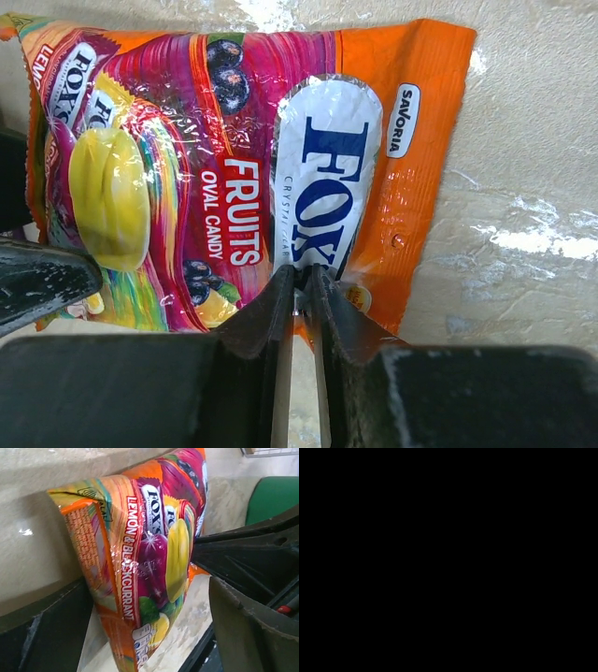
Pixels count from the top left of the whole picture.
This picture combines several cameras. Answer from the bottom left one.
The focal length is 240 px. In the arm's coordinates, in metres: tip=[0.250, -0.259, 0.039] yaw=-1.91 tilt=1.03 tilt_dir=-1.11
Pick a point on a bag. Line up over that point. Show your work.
Bag: at (148, 551)
Spot straight below the gripper: (150, 580)
Offset right in the picture ≈ -0.017 m
Offset up in the picture ≈ 0.022 m
Picture right, in the arm's axes = (cos(yaw), sin(yaw)) = (cos(-1.91), sin(-1.91)) = (-0.333, -0.943)
Picture up, in the arm's axes = (-sin(yaw), cos(yaw)) = (0.943, -0.333)
Move = offset right * picture right + offset up * picture up = -0.017 * (-0.333, -0.943) + 0.022 * (0.943, -0.333) = (0.026, 0.009) m
New position = tip + move = (0.250, -0.259) + (0.026, 0.009) = (0.276, -0.250) m
Length of the move = sqrt(0.026^2 + 0.009^2) = 0.028 m
Lined up to begin with (within 0.02 m)? 0.028 >= 0.02, so no
